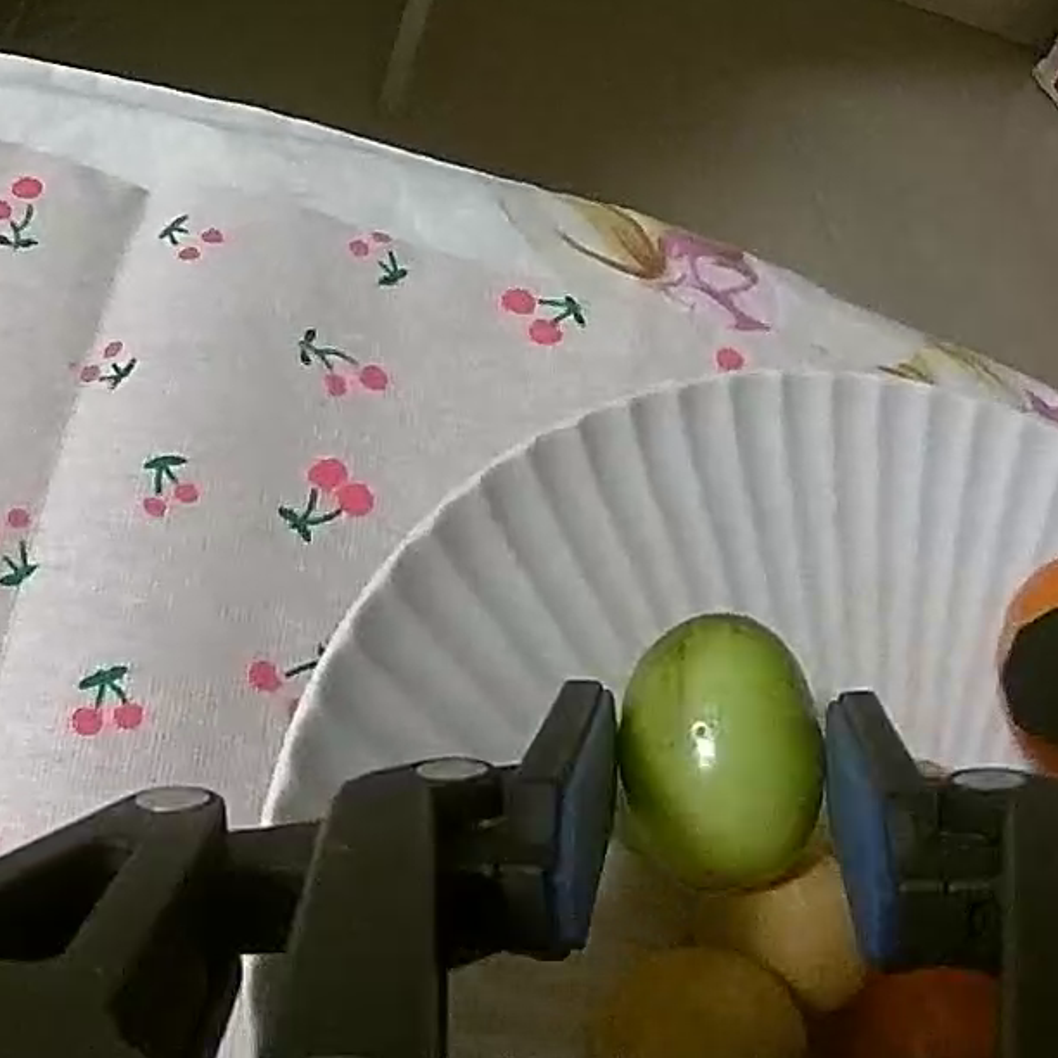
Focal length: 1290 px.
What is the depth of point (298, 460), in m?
0.21
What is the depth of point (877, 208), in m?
1.01
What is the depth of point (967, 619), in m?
0.22
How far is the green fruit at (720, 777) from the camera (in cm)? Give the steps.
Actual size ≈ 3.6 cm
Edge pixels: (720, 614), (720, 889)
Apparent size = 889 - 614 = 275 px
Distance = focal length × actual size / apparent size = 1290 × 3.6 / 275 = 16.9 cm
